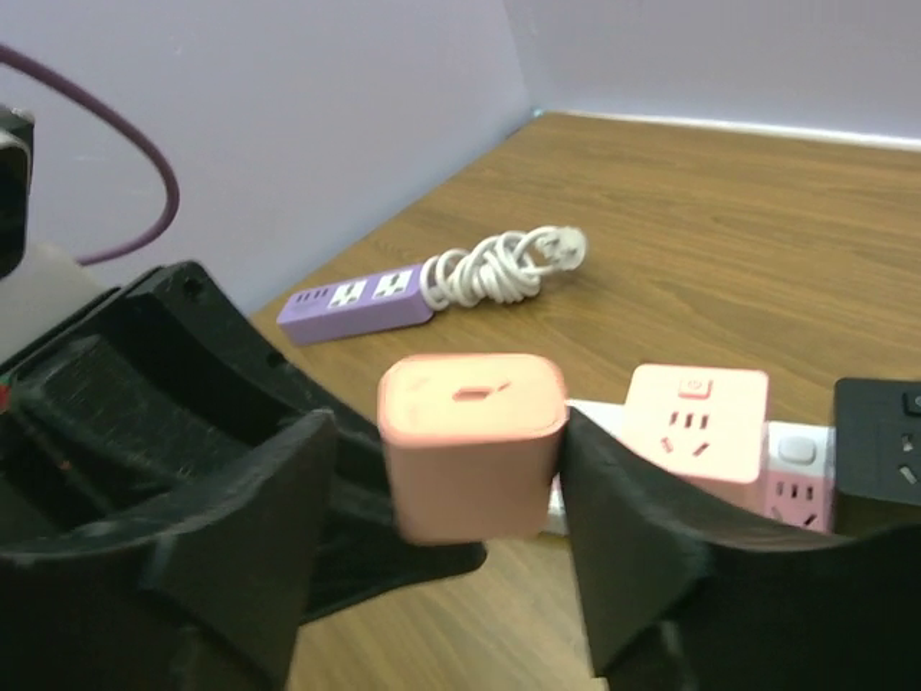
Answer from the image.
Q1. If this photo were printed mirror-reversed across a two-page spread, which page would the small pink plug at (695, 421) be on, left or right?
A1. left

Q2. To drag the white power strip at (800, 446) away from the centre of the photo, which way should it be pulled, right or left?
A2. right

